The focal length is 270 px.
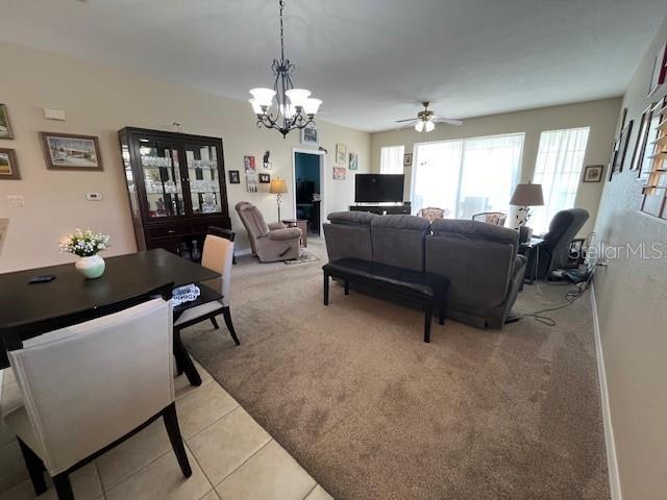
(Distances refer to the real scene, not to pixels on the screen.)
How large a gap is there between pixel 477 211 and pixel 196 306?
5.84 meters

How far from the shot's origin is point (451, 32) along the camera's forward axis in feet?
8.14

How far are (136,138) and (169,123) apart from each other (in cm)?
69

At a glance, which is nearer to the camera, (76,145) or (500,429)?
(500,429)

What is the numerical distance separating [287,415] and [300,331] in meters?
0.89

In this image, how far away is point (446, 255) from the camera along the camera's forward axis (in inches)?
93.2

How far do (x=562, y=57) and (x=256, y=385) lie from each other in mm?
4448

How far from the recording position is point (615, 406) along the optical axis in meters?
1.38

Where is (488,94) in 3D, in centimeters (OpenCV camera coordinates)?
(240, -242, 413)

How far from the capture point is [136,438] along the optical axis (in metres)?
1.40

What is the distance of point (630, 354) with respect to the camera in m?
1.32

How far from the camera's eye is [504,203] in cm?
546

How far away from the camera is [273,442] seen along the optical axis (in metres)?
1.38

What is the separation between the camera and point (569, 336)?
7.57 feet

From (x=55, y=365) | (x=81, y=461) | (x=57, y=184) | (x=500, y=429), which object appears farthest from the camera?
(x=57, y=184)

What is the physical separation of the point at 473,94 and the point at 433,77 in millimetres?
1087

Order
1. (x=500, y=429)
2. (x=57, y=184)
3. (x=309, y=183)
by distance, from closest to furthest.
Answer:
(x=500, y=429)
(x=57, y=184)
(x=309, y=183)

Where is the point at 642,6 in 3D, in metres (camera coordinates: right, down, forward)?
(2.41, -1.90, 2.07)

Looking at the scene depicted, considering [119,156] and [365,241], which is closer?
[365,241]

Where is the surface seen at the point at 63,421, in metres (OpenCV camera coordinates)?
(-0.85, 0.54, 0.84)

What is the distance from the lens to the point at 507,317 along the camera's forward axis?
100 inches

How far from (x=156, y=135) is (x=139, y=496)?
12.2 feet

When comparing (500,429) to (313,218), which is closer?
(500,429)
